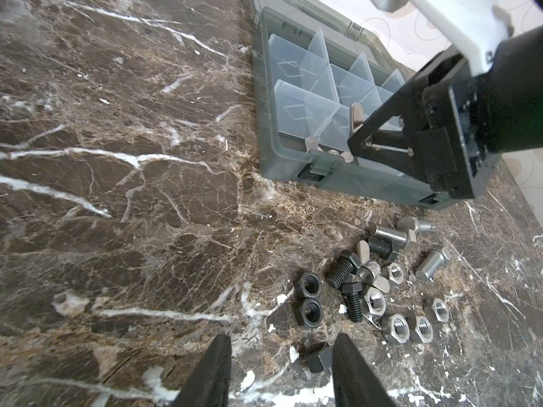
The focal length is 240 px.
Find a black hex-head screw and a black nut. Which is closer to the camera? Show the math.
Black hex-head screw: at (348, 264), depth ≈ 22.7 cm
Black nut: at (308, 312), depth ≈ 20.4 cm
Compare the depths: 20.4 < 22.7
Closer to the camera: black nut
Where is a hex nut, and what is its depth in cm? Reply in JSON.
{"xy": [393, 322], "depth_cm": 22.8}
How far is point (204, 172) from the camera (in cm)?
21.4
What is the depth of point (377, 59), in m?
0.50
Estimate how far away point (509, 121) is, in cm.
12.1
